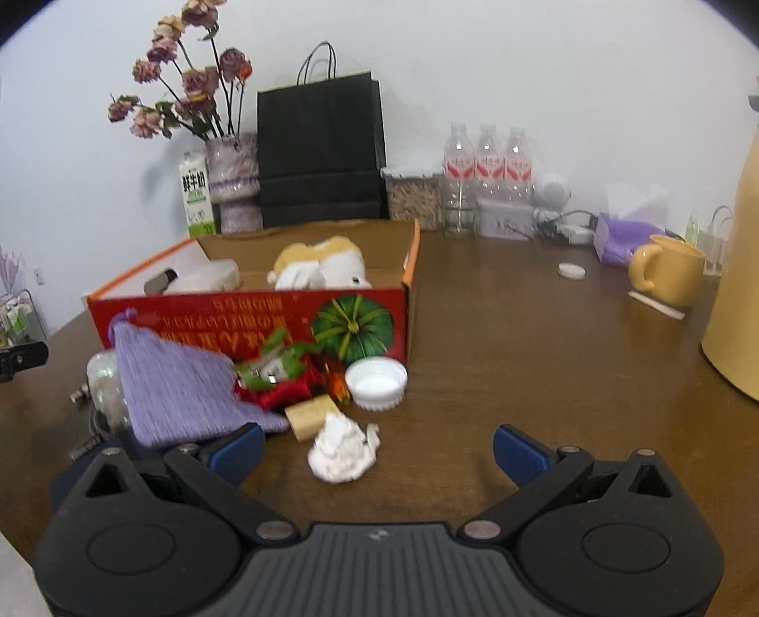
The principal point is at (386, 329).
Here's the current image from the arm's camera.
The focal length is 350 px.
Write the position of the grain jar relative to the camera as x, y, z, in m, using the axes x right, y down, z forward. (0.062, -0.284, 0.636)
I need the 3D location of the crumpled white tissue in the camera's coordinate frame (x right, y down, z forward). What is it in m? (-0.021, 0.058, 0.188)
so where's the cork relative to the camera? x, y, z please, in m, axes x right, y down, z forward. (-0.044, 0.044, 0.216)
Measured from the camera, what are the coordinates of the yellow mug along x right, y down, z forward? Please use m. (0.386, -0.093, 0.349)
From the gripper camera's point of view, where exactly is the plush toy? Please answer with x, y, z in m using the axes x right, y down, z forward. (-0.058, -0.077, 0.349)
